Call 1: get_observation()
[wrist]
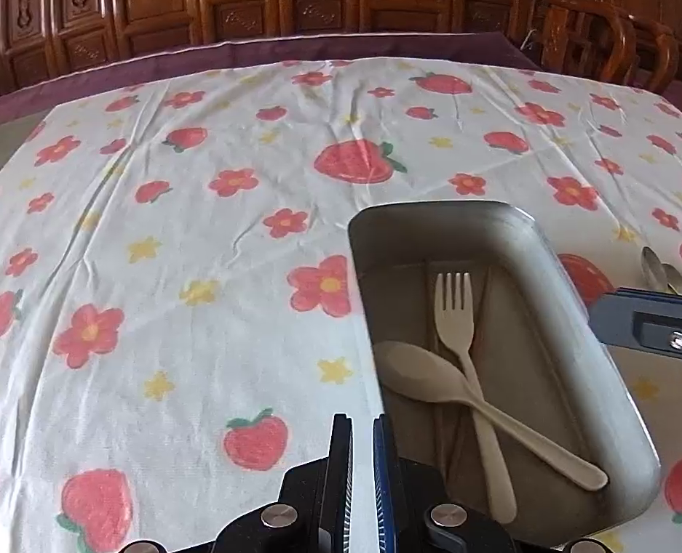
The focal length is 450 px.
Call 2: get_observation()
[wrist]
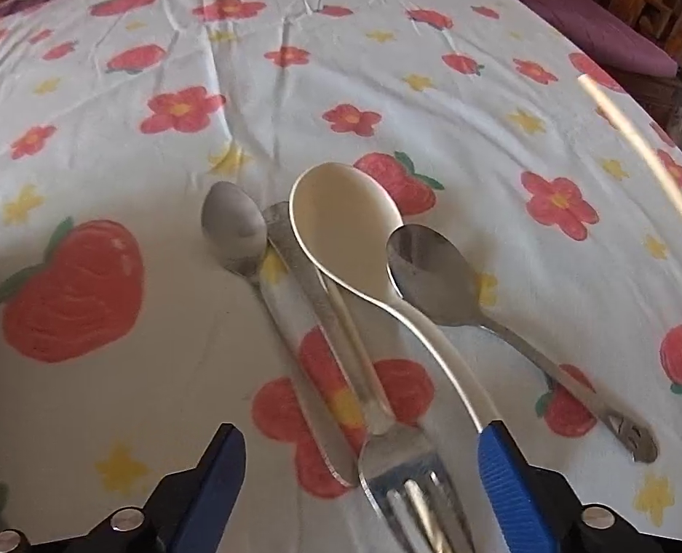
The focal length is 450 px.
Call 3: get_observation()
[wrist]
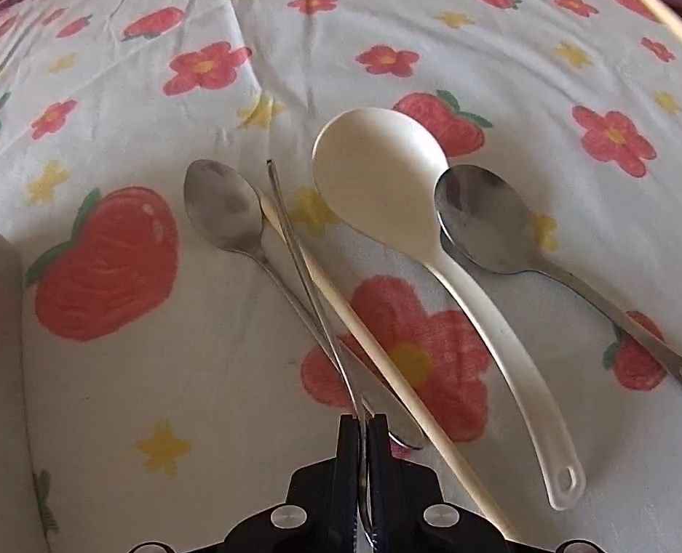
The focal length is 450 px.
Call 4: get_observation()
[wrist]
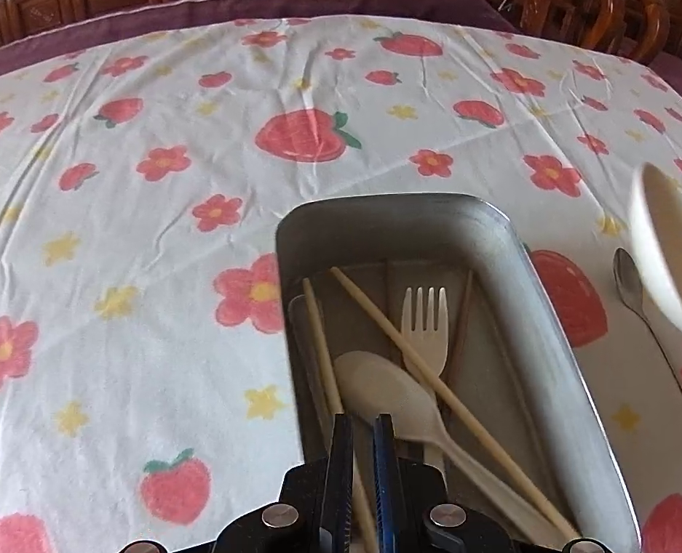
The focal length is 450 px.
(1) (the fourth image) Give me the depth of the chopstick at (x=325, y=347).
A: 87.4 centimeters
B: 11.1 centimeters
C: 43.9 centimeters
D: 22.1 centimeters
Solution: D
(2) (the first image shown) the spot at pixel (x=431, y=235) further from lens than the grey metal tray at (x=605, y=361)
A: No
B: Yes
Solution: B
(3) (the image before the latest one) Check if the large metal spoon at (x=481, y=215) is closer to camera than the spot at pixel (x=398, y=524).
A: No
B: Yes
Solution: A
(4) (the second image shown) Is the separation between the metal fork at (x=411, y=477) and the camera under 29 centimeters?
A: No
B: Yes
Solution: B
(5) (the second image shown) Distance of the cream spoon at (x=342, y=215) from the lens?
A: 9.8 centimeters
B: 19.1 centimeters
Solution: B
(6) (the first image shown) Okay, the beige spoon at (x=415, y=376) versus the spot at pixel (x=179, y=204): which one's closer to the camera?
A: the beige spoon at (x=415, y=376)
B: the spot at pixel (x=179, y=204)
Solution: A
